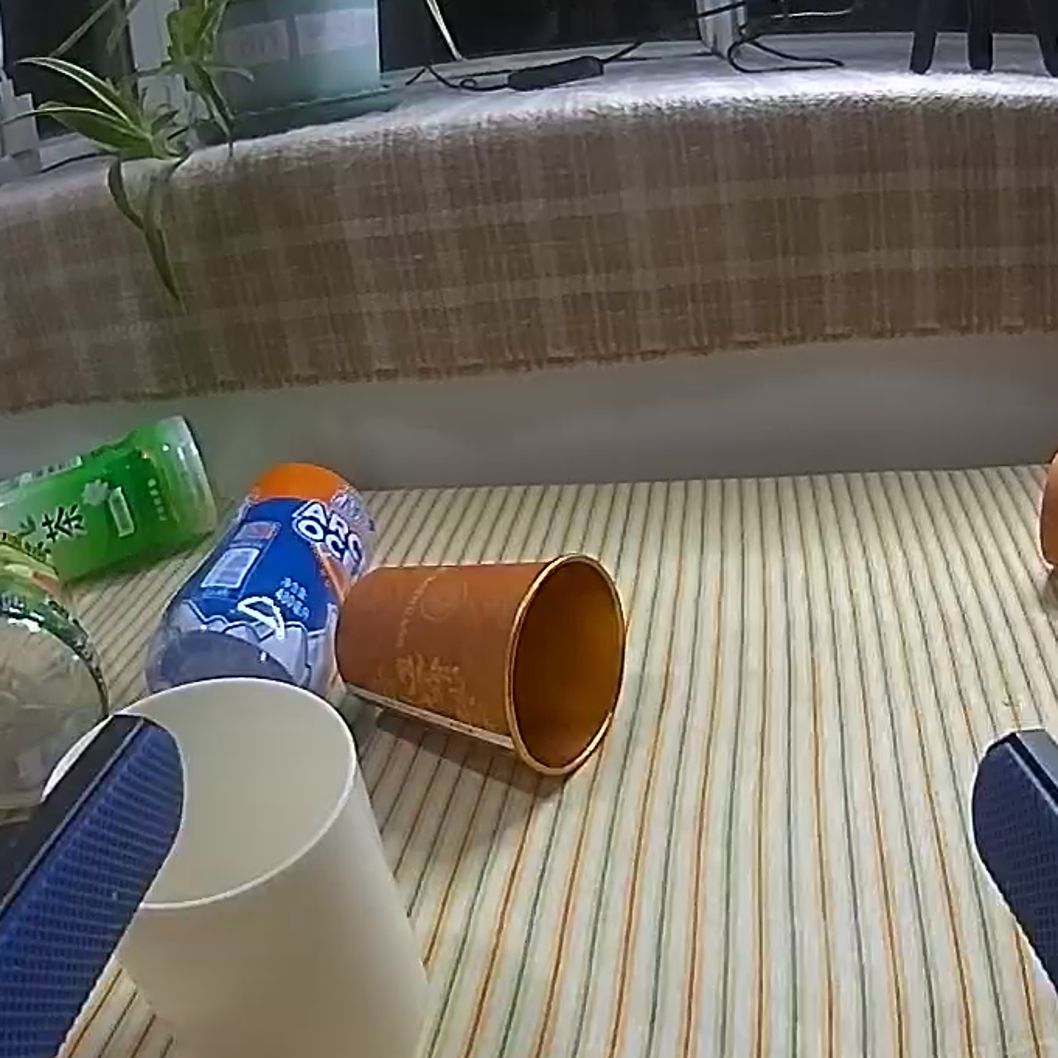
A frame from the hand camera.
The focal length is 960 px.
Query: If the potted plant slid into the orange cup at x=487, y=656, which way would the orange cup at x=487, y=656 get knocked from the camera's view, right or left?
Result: right
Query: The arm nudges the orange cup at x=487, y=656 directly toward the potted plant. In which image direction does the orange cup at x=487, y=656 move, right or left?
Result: left
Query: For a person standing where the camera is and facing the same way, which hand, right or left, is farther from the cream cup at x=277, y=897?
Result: right
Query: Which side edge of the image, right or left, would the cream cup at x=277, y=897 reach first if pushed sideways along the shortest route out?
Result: left
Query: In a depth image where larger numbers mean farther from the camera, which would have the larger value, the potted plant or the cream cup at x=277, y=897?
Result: the potted plant
